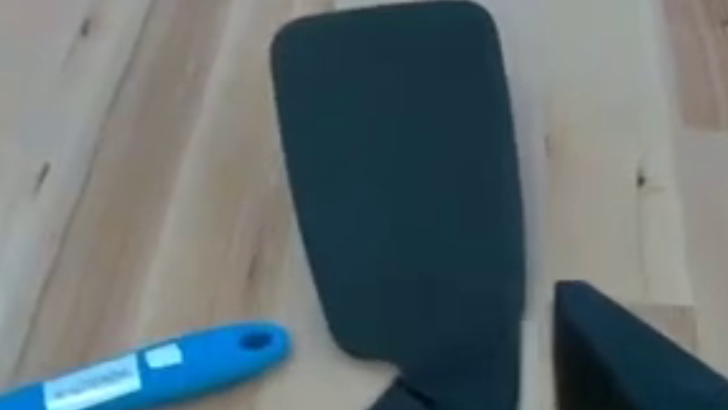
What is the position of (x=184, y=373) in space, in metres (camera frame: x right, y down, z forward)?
(-0.051, 0.049, 0.250)

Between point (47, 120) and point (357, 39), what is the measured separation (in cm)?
12.1

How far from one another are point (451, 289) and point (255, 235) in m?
0.07

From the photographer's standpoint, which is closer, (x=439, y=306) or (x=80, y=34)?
(x=439, y=306)

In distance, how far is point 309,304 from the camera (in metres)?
0.27

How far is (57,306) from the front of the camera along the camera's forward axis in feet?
0.92

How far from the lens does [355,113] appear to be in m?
0.30

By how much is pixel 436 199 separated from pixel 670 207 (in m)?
0.08

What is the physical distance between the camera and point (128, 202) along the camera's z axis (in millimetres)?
301

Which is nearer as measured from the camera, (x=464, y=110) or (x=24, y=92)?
(x=464, y=110)

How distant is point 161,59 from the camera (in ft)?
1.11

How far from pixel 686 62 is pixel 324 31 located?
0.14 meters

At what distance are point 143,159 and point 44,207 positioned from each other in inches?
1.45

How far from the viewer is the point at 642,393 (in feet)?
0.23

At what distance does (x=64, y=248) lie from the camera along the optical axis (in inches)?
11.50

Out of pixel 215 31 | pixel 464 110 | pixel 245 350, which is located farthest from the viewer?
pixel 215 31

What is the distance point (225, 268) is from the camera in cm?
28.0

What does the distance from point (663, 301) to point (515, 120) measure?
0.09 meters

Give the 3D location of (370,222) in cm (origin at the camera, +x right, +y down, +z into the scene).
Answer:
(0.3, 0.6, 27.2)

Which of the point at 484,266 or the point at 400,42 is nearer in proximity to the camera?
the point at 484,266

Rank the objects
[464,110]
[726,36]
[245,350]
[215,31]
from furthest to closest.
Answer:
[215,31]
[726,36]
[464,110]
[245,350]

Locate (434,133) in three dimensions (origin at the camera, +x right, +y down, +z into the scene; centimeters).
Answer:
(2.5, -2.5, 28.8)

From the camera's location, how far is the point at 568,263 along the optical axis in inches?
10.52
